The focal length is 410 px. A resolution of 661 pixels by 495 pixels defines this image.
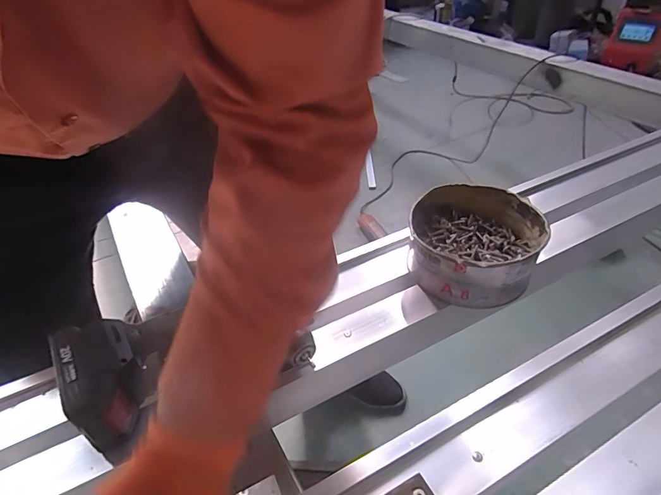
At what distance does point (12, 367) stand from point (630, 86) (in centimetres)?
173.9

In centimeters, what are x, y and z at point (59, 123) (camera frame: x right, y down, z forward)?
(-18.4, -8.4, 27.8)

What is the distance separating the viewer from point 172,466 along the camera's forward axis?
248 millimetres

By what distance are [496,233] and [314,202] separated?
405mm

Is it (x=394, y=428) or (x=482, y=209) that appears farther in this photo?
(x=394, y=428)

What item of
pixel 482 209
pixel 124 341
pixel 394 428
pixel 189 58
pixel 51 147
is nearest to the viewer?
pixel 189 58

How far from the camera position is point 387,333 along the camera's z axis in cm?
56.0

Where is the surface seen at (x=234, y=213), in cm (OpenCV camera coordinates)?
(-5.8, -2.1, 24.8)

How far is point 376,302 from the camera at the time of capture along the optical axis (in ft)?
1.895

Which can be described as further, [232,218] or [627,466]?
[627,466]

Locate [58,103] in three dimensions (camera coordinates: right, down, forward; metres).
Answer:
(-0.174, -0.092, 0.261)

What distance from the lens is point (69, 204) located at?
1.694ft

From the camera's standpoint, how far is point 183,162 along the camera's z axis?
58.8 centimetres

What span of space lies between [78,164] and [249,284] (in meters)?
0.395

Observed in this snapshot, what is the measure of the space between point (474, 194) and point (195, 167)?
0.407 metres

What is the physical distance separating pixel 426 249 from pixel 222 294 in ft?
0.976

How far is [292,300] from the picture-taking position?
0.845 ft

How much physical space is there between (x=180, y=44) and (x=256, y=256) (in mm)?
124

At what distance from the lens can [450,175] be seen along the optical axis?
2.126 meters

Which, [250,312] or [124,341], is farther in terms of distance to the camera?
[124,341]

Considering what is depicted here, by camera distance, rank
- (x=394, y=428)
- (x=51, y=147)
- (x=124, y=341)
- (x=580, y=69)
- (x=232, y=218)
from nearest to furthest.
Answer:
(x=232, y=218)
(x=51, y=147)
(x=124, y=341)
(x=394, y=428)
(x=580, y=69)

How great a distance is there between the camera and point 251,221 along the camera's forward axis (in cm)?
24.6

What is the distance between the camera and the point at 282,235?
24.9cm
